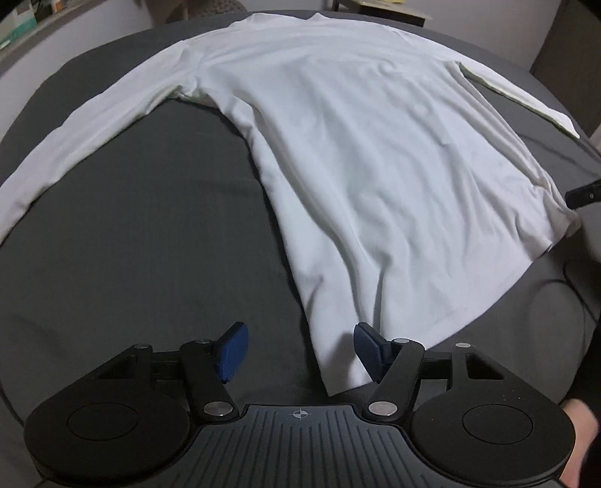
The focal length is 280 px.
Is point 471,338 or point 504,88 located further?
point 504,88

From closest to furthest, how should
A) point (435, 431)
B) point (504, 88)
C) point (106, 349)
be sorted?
point (435, 431) < point (106, 349) < point (504, 88)

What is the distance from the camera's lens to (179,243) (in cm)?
18.4

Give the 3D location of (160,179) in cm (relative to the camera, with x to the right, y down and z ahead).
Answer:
(-11.5, -6.6, 20.9)

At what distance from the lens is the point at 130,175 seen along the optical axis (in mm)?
211

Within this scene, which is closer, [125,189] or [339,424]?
[339,424]

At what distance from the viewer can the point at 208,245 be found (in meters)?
0.185

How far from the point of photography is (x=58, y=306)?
0.155m

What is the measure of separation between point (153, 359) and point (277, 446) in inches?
2.11

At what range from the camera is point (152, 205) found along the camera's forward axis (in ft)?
0.647

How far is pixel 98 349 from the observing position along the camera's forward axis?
14.8 centimetres

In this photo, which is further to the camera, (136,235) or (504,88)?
(504,88)

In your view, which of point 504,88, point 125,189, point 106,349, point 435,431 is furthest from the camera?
point 504,88

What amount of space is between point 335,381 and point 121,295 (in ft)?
0.481

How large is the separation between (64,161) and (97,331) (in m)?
0.193

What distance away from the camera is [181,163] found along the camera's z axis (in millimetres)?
217

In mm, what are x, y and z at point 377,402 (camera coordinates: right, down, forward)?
(20, 37, 63)

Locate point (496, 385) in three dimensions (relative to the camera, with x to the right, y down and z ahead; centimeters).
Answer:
(5.6, 3.6, 6.0)

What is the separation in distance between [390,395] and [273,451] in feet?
0.113

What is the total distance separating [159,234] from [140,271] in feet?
0.102

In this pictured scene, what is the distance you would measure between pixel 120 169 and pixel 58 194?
0.074 m

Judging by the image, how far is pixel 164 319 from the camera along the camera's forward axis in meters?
0.161

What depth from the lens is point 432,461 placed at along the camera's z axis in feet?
0.140
